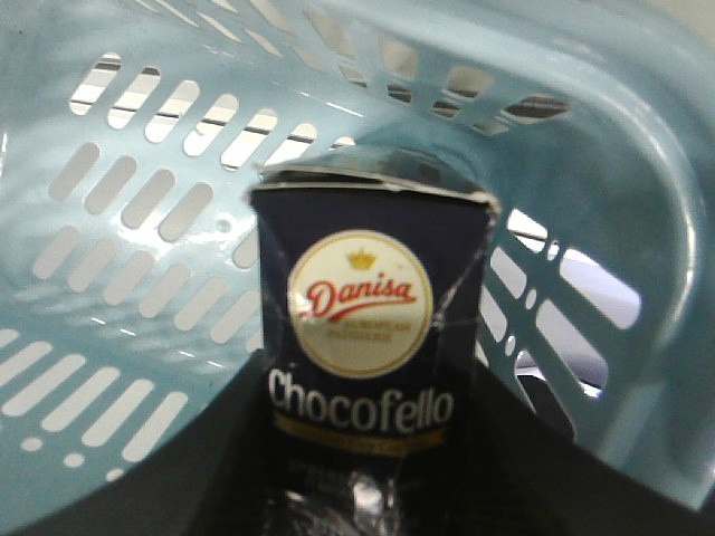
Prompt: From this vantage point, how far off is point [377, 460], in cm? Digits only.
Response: 9.0

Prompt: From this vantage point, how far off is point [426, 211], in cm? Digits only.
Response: 8.5

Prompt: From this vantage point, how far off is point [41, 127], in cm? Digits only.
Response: 24.8

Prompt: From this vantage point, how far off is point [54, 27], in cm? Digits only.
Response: 22.9

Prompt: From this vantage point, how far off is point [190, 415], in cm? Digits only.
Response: 22.7

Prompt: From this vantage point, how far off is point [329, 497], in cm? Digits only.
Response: 9.3

